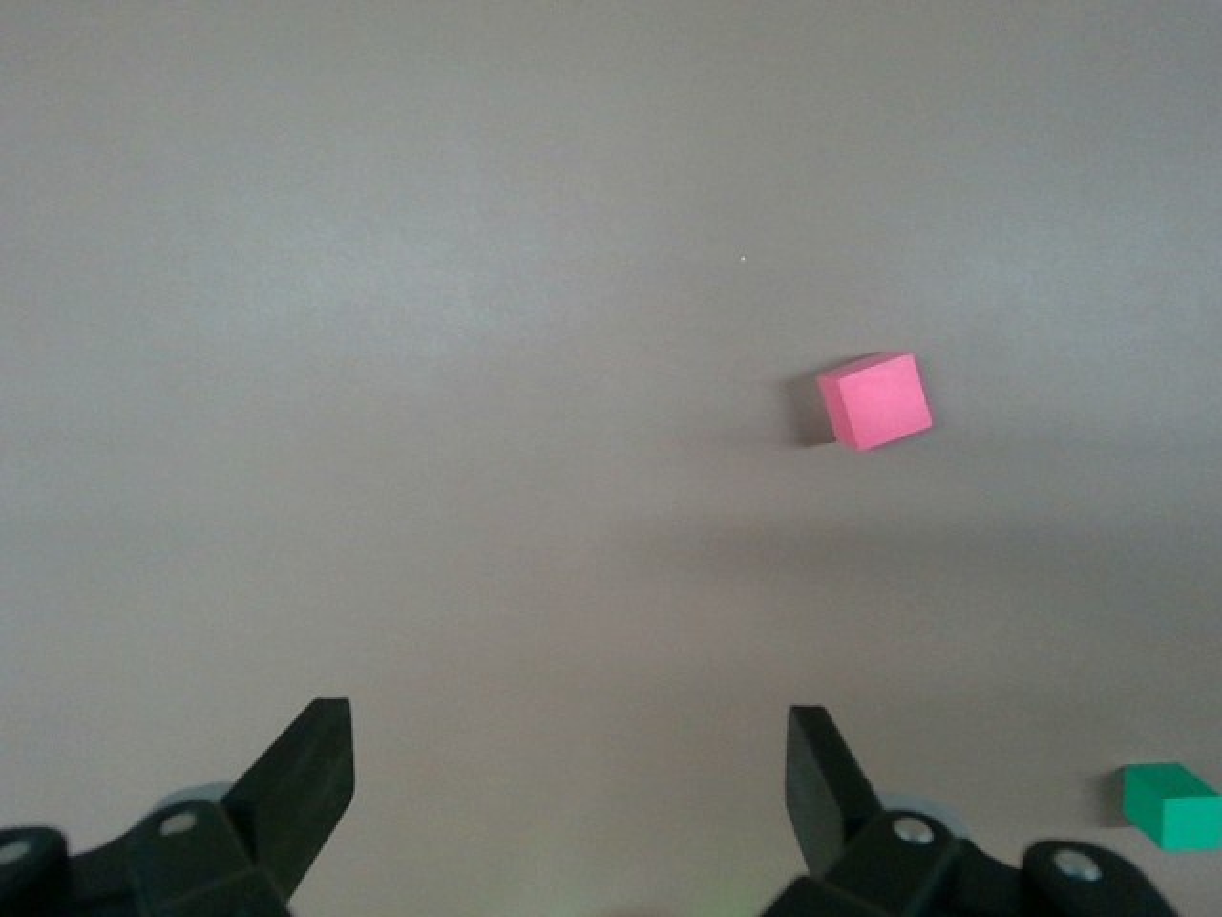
To place the red cube at column 877, row 400 at the green cube at column 1169, row 805, the robot would have to move it horizontally to the right in the image.
Looking at the image, the red cube at column 877, row 400 is positioned relative to the green cube at column 1169, row 805 in this vertical direction: up.
